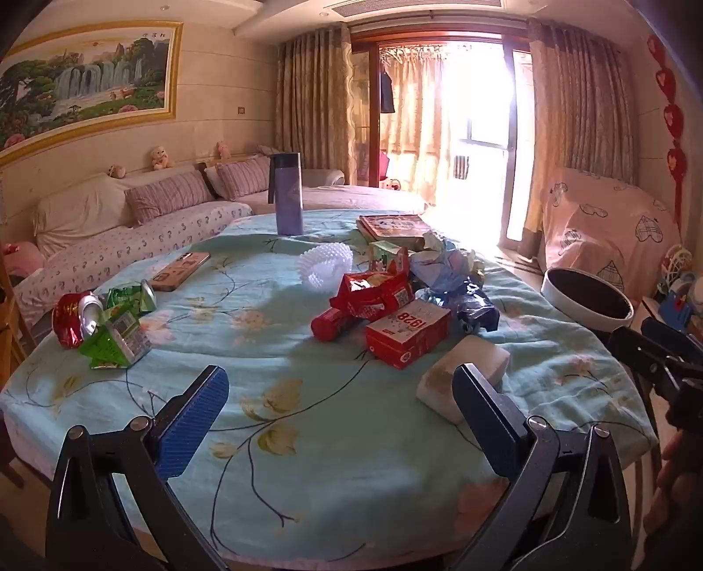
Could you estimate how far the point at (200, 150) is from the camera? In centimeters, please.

213.0 cm

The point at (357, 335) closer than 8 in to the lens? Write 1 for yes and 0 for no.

0

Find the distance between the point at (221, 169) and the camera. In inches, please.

78.3 in

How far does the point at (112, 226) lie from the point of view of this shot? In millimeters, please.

1437 mm

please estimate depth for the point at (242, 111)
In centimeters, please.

235.1 cm

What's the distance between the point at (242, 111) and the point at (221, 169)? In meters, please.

0.977 m

